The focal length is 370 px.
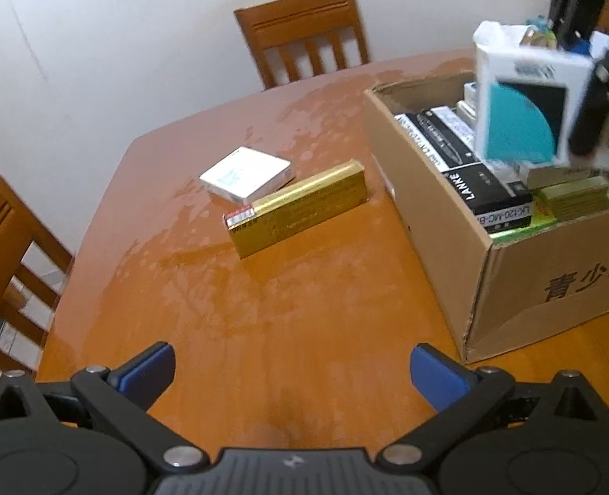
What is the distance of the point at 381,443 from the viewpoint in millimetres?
197

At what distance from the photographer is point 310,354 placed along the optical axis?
254 millimetres

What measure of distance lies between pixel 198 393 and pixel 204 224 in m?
0.200

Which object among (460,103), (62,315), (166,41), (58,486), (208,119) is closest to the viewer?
(58,486)

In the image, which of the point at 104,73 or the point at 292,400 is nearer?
the point at 292,400

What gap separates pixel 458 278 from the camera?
0.192 metres

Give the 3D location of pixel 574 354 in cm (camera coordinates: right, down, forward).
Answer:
(18.3, 7.0, 19.6)

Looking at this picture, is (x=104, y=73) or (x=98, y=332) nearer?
(x=98, y=332)

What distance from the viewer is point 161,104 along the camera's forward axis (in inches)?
46.17

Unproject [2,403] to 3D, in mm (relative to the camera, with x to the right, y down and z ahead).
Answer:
(-72, 37, 61)

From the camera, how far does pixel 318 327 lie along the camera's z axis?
0.269 m

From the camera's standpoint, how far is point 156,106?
1.174 metres

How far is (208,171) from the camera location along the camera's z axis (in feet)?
1.445

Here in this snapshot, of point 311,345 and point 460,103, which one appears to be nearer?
point 311,345

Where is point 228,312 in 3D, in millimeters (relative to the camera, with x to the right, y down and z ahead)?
(-62, 53, 300)

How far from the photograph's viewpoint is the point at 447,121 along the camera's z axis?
292mm

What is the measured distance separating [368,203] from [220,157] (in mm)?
249

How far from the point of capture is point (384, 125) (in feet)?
0.876

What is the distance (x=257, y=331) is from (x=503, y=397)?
0.723ft

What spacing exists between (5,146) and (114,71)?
0.616 meters

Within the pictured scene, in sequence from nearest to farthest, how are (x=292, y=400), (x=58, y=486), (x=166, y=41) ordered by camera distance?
(x=58, y=486), (x=292, y=400), (x=166, y=41)

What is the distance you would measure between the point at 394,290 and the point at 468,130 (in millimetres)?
145

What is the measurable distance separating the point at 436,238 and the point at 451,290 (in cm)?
3.3
